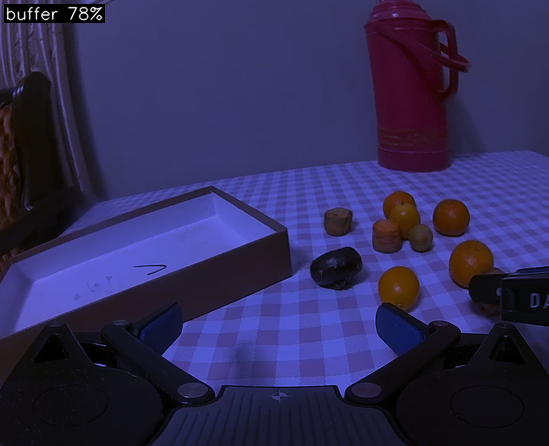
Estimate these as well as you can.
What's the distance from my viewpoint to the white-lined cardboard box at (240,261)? Close to 22.9 cm.
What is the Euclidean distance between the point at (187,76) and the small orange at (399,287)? 61.5 cm or so.
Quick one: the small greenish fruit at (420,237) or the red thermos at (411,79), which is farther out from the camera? The farther one is the red thermos.
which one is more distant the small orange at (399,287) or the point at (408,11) Looks like the point at (408,11).
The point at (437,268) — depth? Close to 22.9 cm.
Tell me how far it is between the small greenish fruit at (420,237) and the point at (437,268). Estimated: 3.3 cm.
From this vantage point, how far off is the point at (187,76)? Looks like 58.8 cm.
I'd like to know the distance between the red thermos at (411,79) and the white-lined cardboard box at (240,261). That's roughly 42.7 cm.
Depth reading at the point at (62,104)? Approximately 56.4 cm.
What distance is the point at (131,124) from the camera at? Its depth is about 63.5 cm.
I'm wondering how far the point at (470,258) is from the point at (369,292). They're about 8.5 cm apart.
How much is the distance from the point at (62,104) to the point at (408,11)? Roughly 79.4 cm in a straight line.
